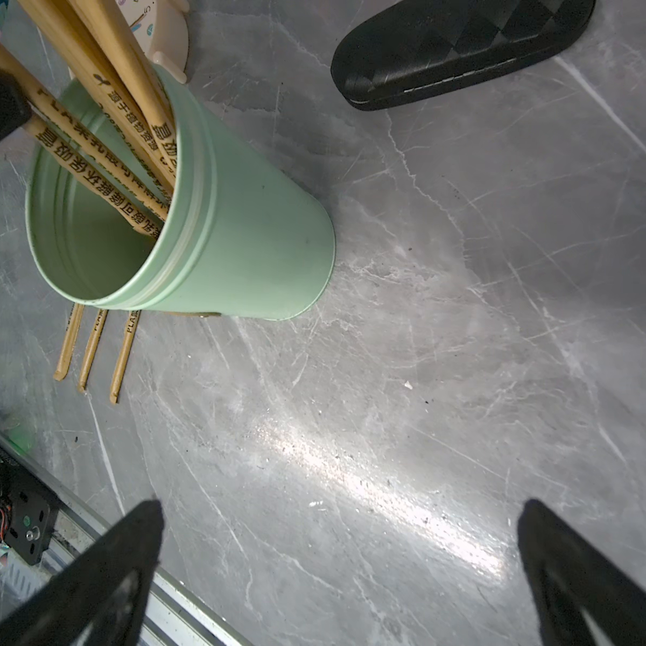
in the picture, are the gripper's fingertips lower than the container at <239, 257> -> Yes.
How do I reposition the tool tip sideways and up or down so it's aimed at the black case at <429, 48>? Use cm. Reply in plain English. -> In the wrist camera view, aligning the jaws with the black case at <429, 48> takes a move of 6.1 cm to the right and 12.6 cm up.
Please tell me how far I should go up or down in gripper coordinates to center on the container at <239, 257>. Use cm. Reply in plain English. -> In the gripper frame, the vertical correction needed to align with the container at <239, 257> is 3.1 cm up.
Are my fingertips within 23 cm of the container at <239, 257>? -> yes
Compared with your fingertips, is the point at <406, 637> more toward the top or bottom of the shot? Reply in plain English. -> The point at <406, 637> is nearer the bottom of the shot than the fingertips.
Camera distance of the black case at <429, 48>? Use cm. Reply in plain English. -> From the viewpoint of this photo, the black case at <429, 48> is 22.9 cm away.
